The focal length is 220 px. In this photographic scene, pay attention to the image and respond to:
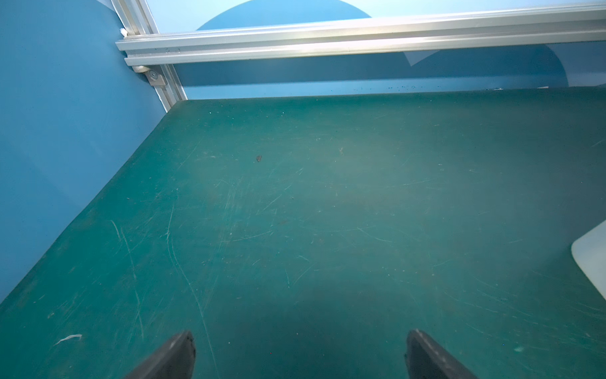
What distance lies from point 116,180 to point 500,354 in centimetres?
38.9

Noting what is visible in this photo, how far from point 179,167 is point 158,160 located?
3.7 centimetres

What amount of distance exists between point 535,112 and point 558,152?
76 mm

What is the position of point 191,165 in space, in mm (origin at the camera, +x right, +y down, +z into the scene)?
(-139, -27, 278)

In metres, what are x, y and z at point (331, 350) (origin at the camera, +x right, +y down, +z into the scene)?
(0.018, 0.098, 0.139)

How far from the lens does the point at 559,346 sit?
0.436 feet

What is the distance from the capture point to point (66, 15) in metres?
0.270

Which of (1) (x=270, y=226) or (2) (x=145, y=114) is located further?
(2) (x=145, y=114)

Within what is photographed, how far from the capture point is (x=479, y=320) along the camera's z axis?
0.145 meters

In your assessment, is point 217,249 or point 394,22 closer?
point 217,249

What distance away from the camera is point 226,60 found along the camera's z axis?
0.334 m

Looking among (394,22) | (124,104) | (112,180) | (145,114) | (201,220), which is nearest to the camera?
(201,220)

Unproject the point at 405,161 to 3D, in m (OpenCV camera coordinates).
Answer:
(0.114, -0.028, 0.253)

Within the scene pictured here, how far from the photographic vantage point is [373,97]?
35.4 cm

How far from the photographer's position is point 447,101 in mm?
328

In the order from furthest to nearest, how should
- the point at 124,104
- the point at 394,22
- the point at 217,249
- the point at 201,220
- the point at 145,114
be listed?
the point at 145,114, the point at 124,104, the point at 394,22, the point at 201,220, the point at 217,249

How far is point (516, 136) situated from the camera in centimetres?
26.7

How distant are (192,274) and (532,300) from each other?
0.253m

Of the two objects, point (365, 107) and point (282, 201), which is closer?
point (282, 201)

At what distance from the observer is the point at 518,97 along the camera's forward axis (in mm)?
322

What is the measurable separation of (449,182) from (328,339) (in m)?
0.185

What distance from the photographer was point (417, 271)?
6.68 inches

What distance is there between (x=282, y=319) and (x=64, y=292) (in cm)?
18.7
